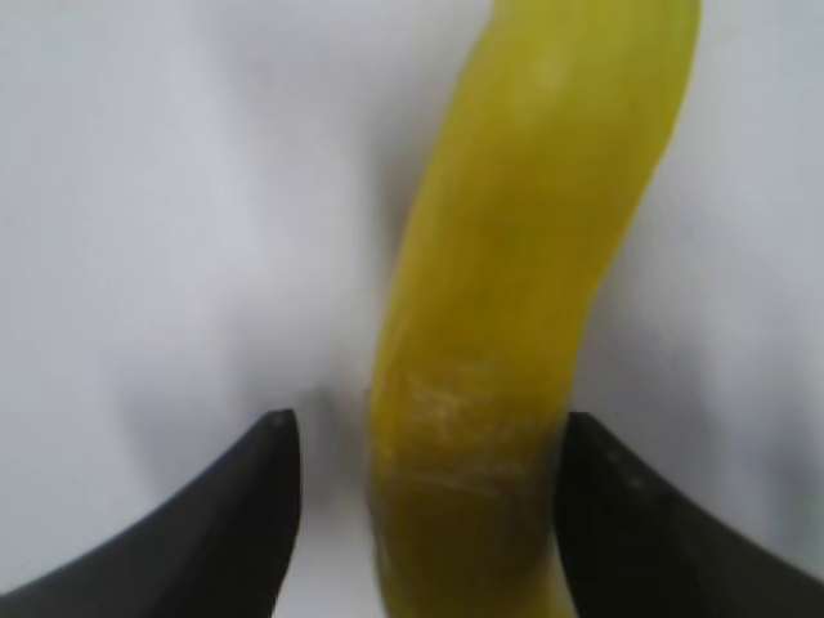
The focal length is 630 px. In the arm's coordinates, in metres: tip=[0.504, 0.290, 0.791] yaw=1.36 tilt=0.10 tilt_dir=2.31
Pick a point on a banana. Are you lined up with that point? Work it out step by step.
Banana: pixel (515, 310)
Spot straight below the gripper: (424, 454)
Offset right in the image ≈ 0.015 m
Offset up in the image ≈ 0.031 m
Image right, in the arm's axes = (cos(yaw), sin(yaw)) = (cos(1.36), sin(1.36)) = (0.209, 0.978)
Image up, in the arm's axes = (-sin(yaw), cos(yaw)) = (-0.978, 0.209)
Move = offset right * image right + offset up * image up = 0.015 * (0.209, 0.978) + 0.031 * (-0.978, 0.209) = (-0.027, 0.021) m
Target = tip + move = (0.504, 0.290) + (-0.027, 0.021) = (0.477, 0.311) m
Length of the move = sqrt((-0.027)^2 + 0.021^2) = 0.034 m
Lined up (within 0.02 m)? 0.034 >= 0.02, so no
